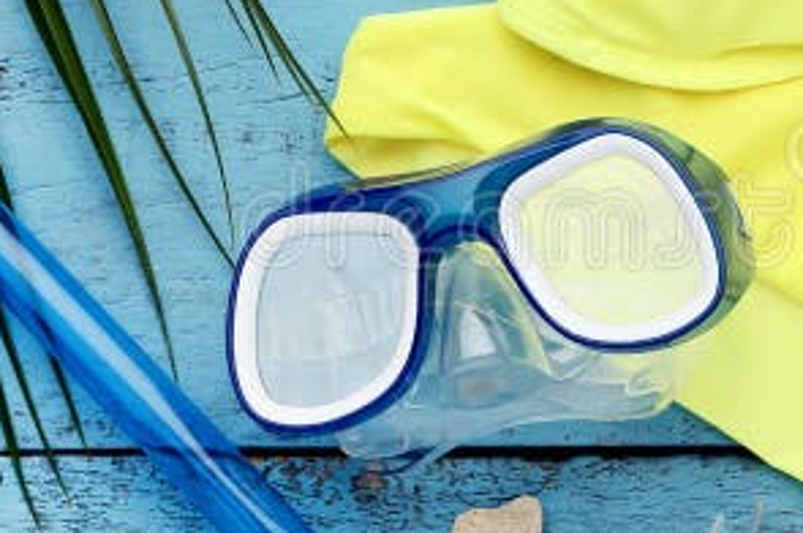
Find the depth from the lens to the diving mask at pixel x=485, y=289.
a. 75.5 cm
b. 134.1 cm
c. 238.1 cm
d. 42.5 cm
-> a. 75.5 cm
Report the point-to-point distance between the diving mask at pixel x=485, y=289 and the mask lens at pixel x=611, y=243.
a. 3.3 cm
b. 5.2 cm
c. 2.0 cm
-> b. 5.2 cm
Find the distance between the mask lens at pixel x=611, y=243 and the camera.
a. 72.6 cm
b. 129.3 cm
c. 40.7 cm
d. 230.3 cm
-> a. 72.6 cm
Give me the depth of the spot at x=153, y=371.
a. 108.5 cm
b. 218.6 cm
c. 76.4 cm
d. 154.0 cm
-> c. 76.4 cm
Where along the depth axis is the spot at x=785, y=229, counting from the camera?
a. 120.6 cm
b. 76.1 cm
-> b. 76.1 cm
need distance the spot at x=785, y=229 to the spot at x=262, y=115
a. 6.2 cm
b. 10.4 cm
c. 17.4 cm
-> c. 17.4 cm
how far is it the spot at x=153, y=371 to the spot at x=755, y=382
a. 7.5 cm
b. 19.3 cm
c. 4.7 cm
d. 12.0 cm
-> b. 19.3 cm
